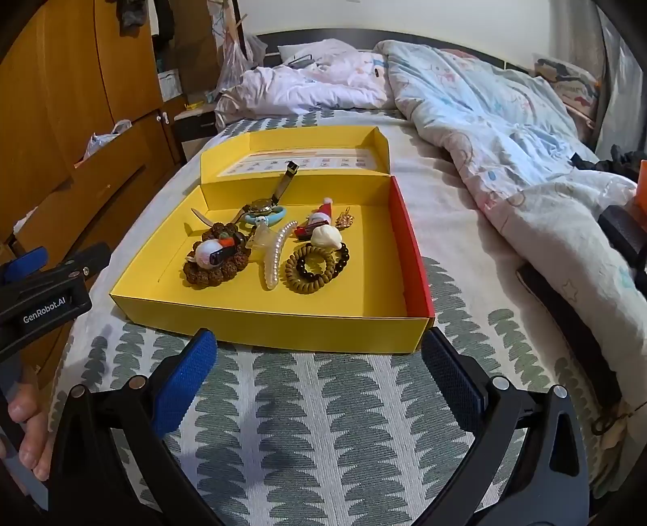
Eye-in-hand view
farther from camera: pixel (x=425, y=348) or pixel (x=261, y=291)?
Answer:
pixel (x=261, y=291)
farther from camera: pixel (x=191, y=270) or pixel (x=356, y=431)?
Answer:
pixel (x=191, y=270)
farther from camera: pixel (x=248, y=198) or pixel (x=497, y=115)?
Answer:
pixel (x=497, y=115)
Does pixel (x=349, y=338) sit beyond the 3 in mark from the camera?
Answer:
Yep
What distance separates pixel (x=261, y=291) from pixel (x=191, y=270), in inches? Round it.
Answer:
4
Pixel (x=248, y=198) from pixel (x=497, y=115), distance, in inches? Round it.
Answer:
46
